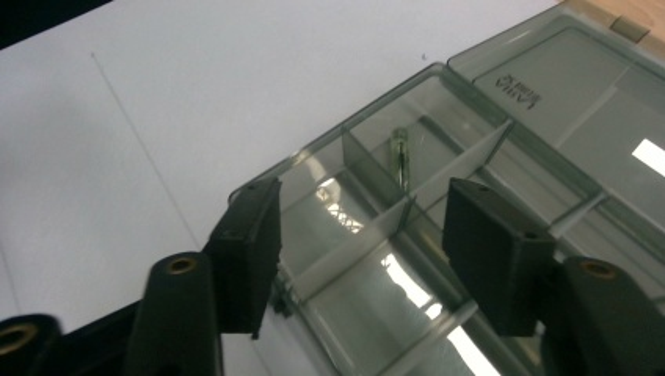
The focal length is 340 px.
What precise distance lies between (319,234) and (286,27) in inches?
6.50

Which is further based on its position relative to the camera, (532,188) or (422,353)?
(532,188)

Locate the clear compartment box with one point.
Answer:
(435, 235)

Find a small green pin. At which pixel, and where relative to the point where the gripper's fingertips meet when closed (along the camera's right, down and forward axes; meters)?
(399, 154), offset (0.030, -0.026, 0.087)

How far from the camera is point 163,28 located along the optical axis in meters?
0.265

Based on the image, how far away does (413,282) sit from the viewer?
0.552 ft

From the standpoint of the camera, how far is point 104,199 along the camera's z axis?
0.661 feet

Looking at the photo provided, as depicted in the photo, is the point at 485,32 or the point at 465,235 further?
the point at 485,32

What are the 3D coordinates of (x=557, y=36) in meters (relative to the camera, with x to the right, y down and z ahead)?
(0.156, -0.104, 0.234)

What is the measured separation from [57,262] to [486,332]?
226 mm

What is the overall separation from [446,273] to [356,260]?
4.4cm

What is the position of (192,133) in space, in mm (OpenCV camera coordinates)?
(-90, -35, 219)

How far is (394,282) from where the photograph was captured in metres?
0.169

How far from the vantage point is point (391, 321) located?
161mm

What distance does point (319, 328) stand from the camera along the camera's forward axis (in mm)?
161

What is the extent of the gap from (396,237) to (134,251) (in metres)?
0.143

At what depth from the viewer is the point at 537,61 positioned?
22.5cm

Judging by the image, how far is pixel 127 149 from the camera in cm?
21.7
